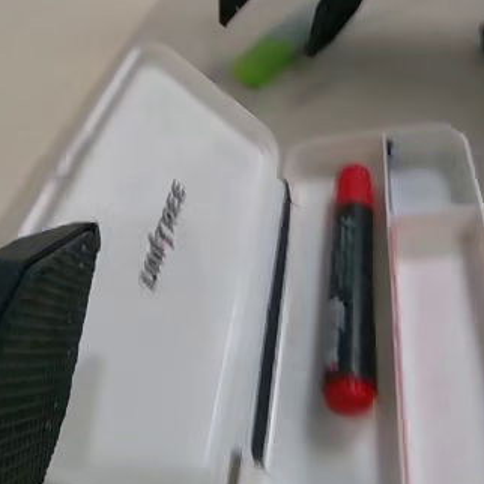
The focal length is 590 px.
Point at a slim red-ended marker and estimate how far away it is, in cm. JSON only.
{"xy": [350, 323], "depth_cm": 19.4}
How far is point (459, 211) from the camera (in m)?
0.232
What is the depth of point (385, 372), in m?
0.196
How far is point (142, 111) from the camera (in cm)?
22.2
